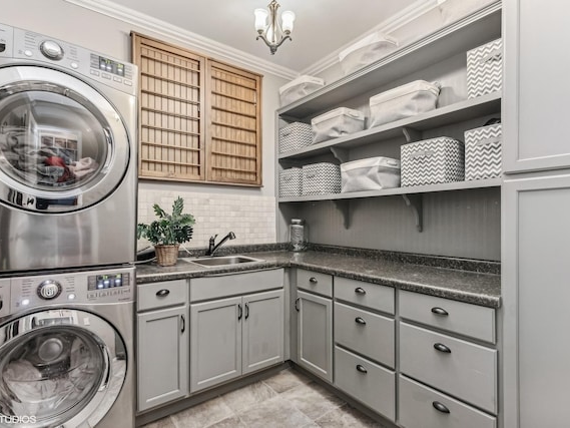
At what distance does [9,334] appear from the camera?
1.17m

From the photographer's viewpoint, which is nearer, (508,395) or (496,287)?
(508,395)

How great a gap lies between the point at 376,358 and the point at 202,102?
2.29 meters

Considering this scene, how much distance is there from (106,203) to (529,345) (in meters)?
1.89

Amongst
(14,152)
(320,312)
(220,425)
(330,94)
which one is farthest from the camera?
(330,94)

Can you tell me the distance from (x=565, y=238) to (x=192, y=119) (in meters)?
2.44

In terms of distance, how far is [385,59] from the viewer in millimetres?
2090

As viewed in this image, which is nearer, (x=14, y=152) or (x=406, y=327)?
(x=14, y=152)

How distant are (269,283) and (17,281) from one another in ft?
4.80

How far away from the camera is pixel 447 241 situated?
2.07 meters

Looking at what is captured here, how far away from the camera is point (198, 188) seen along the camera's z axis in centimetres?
260

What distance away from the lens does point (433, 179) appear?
185 centimetres

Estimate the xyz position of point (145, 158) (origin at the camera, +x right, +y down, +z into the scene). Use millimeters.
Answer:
(-1063, -420, 2270)

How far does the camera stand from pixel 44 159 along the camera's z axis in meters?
1.28

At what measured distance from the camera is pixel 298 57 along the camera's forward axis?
2.89 meters

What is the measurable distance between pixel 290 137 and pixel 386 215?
1155 millimetres

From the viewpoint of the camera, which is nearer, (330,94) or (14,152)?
(14,152)

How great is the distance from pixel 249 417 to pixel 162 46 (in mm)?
2698

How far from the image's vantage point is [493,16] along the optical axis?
1589 mm

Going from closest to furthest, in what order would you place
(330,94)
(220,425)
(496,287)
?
(496,287) → (220,425) → (330,94)

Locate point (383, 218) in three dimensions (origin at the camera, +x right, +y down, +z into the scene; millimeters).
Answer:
(788, 32, 2471)

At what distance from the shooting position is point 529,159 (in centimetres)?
122

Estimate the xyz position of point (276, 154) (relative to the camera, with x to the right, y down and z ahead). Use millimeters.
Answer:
(-85, -600, 3071)
